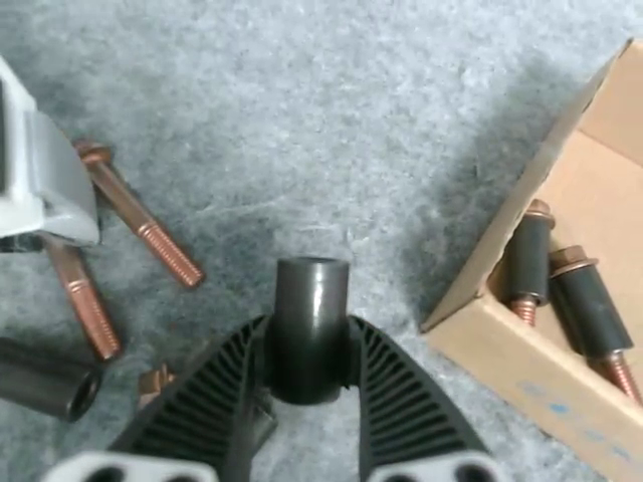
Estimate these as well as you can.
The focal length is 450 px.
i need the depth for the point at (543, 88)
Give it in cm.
23.6cm
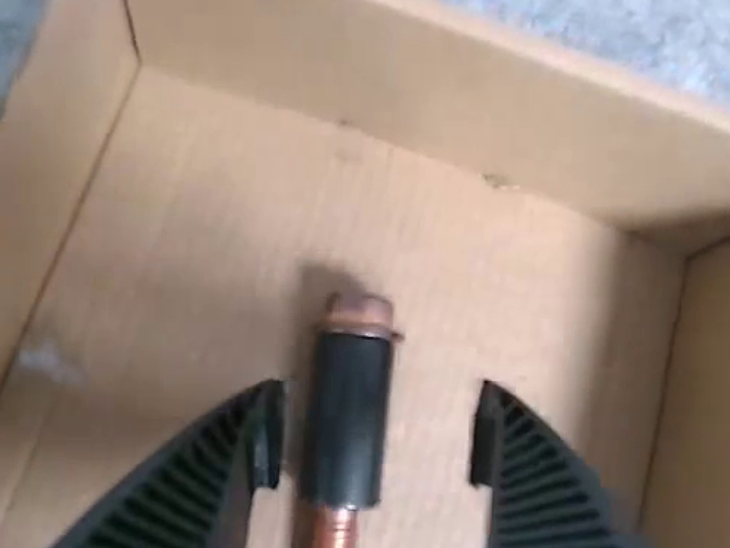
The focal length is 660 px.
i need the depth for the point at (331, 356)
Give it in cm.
13.9cm
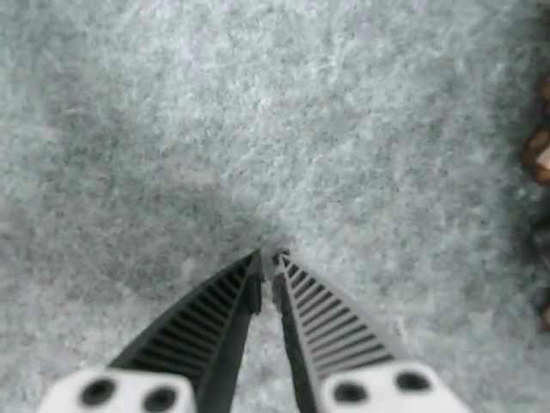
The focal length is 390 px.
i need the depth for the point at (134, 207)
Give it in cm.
12.4cm
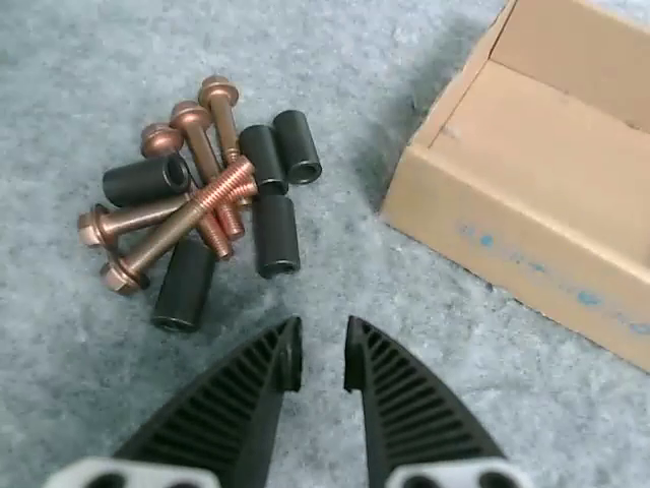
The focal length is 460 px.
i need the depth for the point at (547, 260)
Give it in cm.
17.0cm
